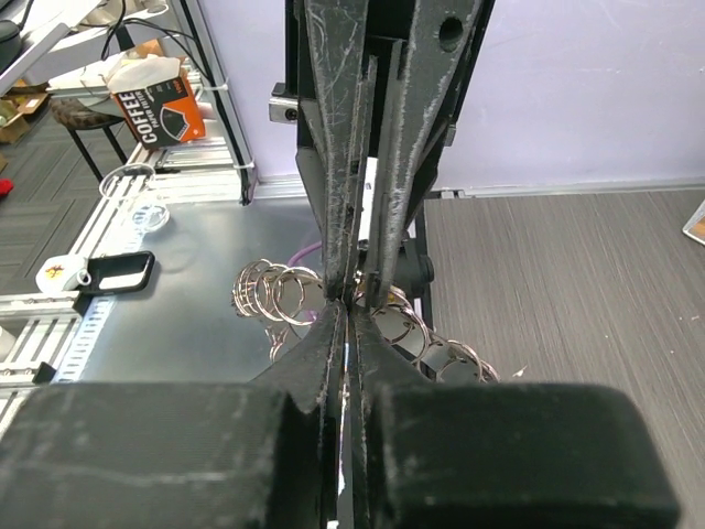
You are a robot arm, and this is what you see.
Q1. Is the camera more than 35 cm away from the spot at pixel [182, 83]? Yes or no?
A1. yes

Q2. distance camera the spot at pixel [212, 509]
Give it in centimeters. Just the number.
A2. 3.2

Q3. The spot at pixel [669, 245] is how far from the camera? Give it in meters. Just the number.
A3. 0.620

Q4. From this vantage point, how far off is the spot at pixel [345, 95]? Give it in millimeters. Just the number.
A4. 124

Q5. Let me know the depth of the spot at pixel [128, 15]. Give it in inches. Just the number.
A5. 21.4

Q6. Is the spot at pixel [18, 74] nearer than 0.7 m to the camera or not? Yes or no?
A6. yes

